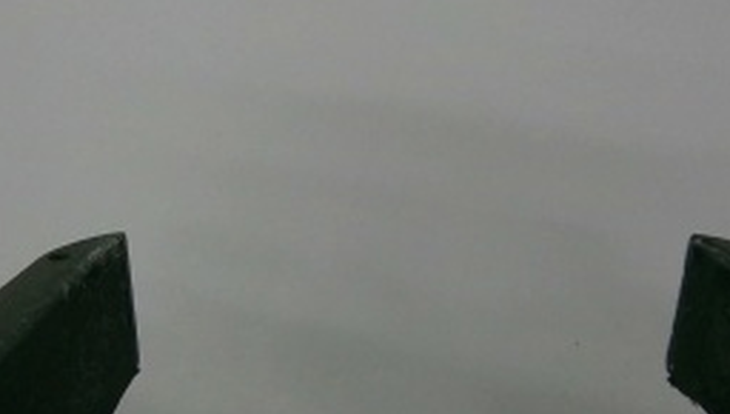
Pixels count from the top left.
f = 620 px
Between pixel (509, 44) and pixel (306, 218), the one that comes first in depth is pixel (306, 218).
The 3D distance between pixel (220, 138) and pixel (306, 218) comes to 3.5 centimetres.
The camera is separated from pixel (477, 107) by 17.2 centimetres.
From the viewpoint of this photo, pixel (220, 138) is 16.4 centimetres away.
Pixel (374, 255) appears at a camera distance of 14.5 centimetres.
